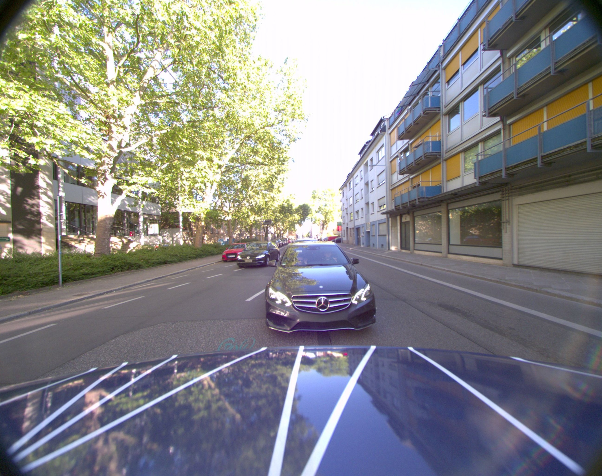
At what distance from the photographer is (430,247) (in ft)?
48.3

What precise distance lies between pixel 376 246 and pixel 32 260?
25987 millimetres

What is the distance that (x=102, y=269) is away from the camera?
9.26 metres

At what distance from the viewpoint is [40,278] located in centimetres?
720

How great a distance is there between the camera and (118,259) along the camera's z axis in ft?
33.7

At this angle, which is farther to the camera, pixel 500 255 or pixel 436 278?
pixel 500 255

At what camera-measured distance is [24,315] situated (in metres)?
5.30

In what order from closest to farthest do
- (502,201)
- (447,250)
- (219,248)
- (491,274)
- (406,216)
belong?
(491,274) < (502,201) < (447,250) < (406,216) < (219,248)

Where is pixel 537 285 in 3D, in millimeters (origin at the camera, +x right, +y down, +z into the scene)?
(7259, 1375, 6516)

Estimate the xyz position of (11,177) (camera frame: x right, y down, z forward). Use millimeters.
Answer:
(-16734, -3586, 12175)

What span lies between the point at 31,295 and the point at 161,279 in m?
3.73

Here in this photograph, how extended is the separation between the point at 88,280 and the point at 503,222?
17438mm

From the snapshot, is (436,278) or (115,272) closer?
(436,278)

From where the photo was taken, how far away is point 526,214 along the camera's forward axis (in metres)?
8.30

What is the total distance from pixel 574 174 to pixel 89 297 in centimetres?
1612

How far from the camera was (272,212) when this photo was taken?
41.7 m

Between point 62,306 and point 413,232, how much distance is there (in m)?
19.2

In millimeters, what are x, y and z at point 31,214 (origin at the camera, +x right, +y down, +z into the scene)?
(-16650, -1608, 13013)

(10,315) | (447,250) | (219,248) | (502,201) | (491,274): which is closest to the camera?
(10,315)

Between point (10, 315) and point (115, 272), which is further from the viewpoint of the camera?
point (115, 272)

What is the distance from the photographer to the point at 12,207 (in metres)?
12.2

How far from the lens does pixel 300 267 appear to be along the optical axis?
5277mm

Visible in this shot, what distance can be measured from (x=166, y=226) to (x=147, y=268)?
39.3m
